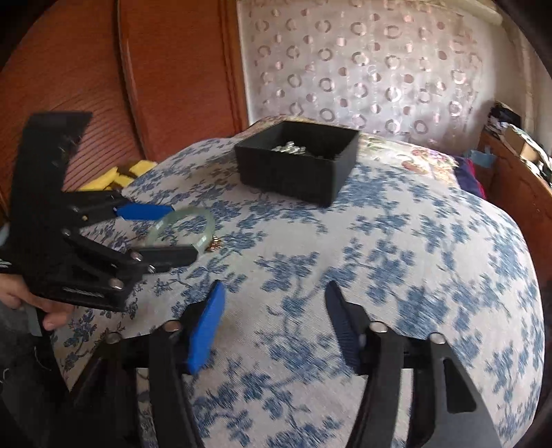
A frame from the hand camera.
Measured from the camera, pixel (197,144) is 0.438 meters away.
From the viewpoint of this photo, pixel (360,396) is 0.096 meters away.
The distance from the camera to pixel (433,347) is 0.054 meters.
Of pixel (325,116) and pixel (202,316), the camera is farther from pixel (325,116).
